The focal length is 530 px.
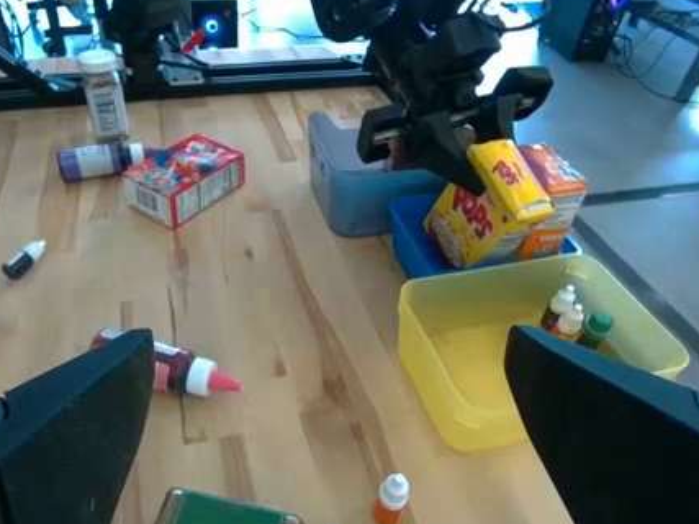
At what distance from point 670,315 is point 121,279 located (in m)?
1.80

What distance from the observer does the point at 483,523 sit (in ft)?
1.17

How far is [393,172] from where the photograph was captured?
0.51 metres

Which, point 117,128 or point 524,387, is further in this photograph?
point 117,128

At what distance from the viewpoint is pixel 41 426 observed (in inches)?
2.47

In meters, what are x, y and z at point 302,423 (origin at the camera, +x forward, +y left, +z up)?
(0.395, 0.036, -0.120)

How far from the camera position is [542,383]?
9.9 cm

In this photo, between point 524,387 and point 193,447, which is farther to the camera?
point 193,447

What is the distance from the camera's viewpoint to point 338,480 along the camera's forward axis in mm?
365

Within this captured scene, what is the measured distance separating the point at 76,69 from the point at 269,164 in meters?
0.38

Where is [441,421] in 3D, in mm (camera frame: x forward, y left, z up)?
(390, -65, -115)

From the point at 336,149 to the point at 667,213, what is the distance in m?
2.11

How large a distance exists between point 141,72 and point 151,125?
0.09m

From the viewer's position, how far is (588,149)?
2616 millimetres

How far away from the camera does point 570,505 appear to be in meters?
0.09

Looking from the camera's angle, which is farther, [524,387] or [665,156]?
[665,156]

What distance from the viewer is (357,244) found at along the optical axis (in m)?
0.56
